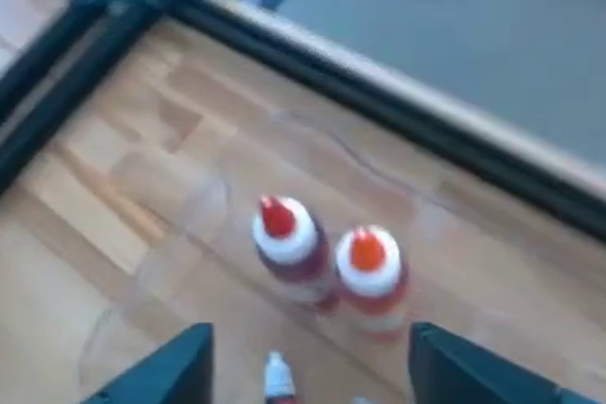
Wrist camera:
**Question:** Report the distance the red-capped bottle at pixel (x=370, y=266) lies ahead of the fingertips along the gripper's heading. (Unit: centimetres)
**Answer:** 11.5 cm

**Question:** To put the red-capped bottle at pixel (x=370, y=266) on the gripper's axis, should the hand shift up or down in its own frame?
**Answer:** Down

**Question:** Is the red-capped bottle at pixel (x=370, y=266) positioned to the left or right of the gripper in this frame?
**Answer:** Right

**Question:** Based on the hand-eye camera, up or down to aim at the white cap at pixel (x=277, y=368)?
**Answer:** Down

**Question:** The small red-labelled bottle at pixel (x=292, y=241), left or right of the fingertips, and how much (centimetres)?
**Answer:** Left by 0.3 cm

